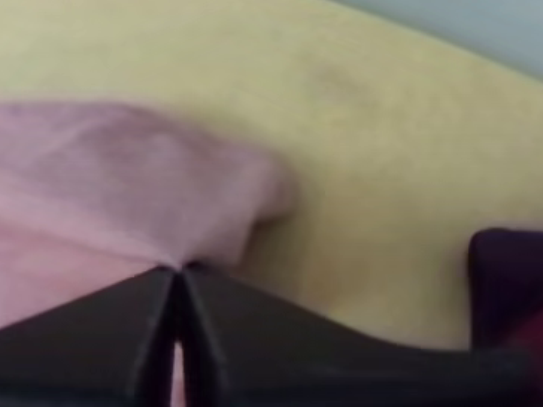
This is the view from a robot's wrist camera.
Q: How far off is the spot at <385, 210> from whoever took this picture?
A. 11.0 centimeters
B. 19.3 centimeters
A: B. 19.3 centimeters
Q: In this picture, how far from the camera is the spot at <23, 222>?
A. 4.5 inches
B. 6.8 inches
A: B. 6.8 inches
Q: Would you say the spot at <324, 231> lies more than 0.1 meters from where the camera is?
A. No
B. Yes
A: B. Yes
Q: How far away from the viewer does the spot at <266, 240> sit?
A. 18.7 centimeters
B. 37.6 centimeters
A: A. 18.7 centimeters
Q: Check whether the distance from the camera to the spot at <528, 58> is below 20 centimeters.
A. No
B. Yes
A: A. No
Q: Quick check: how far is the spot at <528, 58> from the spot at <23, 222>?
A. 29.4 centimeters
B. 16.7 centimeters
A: A. 29.4 centimeters
